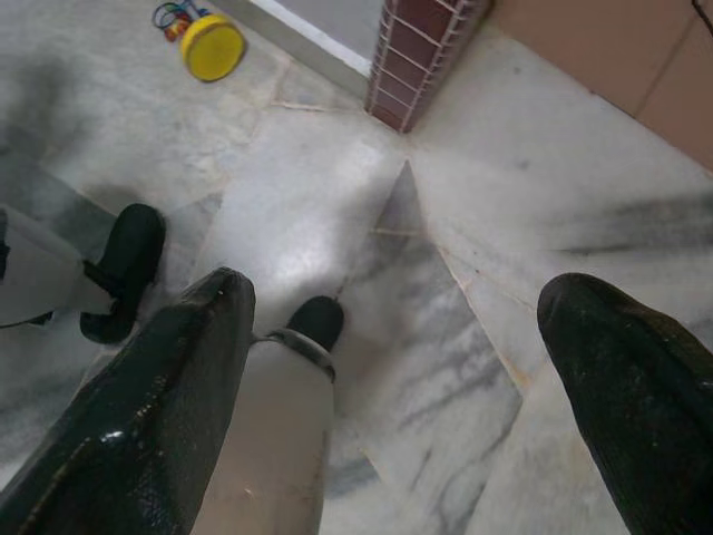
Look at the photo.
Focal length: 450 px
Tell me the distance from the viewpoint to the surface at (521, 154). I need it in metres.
0.641 metres
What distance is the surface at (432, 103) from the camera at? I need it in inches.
25.2 inches
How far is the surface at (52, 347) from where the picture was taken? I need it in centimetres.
61.5 centimetres
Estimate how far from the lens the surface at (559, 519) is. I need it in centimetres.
64.2 centimetres
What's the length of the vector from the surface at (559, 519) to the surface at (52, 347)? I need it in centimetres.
74.6 centimetres
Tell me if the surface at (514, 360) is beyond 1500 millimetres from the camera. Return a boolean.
false
